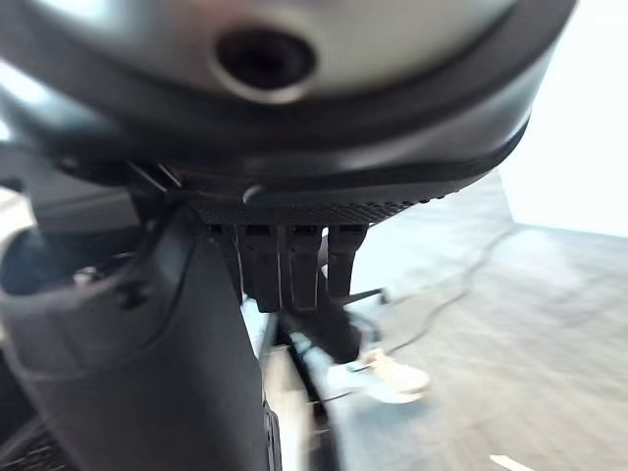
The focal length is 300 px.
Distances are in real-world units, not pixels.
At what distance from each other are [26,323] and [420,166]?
76 mm

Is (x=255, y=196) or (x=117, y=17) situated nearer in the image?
(x=117, y=17)

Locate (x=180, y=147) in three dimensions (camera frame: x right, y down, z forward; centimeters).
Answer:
(-2.4, -1.8, 5.3)

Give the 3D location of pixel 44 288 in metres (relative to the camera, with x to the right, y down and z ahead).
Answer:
(-0.043, 0.007, 0.047)

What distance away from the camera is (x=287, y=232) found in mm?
114

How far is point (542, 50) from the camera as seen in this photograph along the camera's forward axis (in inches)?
1.81

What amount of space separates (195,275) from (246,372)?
0.103 ft

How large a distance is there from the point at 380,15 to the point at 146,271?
2.05 inches

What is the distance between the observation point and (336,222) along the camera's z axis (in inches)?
3.48

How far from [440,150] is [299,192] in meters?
0.03

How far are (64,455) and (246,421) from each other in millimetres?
135

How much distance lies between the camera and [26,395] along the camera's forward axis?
0.15m

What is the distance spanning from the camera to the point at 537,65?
0.05m

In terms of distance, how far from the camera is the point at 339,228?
0.11m

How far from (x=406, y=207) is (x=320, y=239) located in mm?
49

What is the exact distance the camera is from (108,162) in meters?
0.05

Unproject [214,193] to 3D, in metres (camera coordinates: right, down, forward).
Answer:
(-0.022, -0.012, 0.066)

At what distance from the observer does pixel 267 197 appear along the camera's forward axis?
2.61 inches

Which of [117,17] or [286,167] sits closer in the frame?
[117,17]

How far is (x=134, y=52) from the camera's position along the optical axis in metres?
0.04

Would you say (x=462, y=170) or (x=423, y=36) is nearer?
(x=423, y=36)
